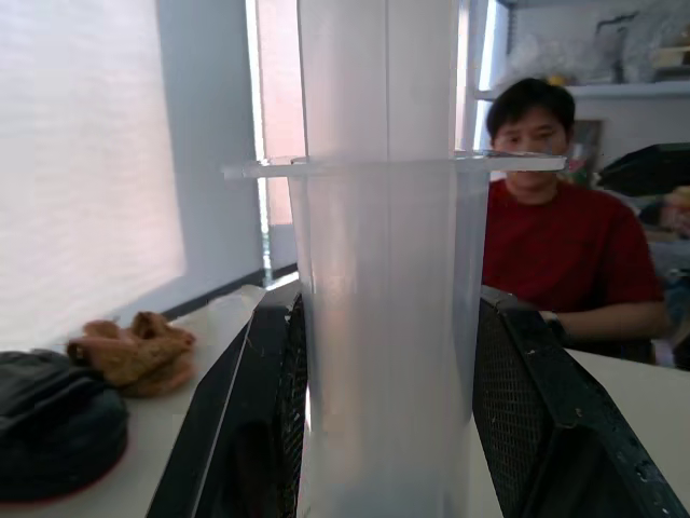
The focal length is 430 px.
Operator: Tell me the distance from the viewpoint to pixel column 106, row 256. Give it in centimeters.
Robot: 78.9 centimeters
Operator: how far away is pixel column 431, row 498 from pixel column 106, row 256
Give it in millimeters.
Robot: 839 millimeters
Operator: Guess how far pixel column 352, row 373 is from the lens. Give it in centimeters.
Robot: 8.6 centimeters
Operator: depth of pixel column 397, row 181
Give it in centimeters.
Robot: 7.2 centimeters
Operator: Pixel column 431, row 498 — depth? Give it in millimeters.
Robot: 91 millimeters
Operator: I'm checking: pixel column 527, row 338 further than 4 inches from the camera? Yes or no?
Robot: no
